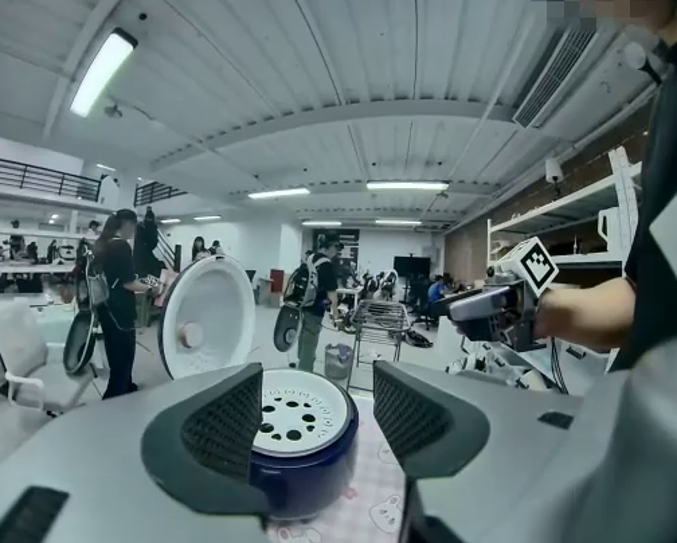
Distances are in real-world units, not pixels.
How far from point (x=277, y=448) is point (x=187, y=184)? Answer: ~469.3 cm
Where along the depth axis is point (x=375, y=153), counting from the camera? Answer: ~279.0 cm
I want to know how far point (x=272, y=299) is from point (x=331, y=401). Answer: ~443.3 cm
How far does point (x=227, y=395) lie from the point of view of this shot? Answer: ~6.6 cm
